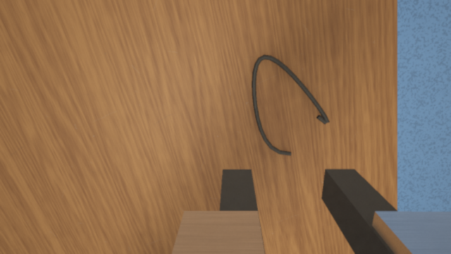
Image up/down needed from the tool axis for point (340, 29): up
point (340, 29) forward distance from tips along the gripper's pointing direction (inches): 8.7
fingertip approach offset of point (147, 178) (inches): 8.5
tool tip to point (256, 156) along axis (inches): 8.6
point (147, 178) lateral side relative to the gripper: left
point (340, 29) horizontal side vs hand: right
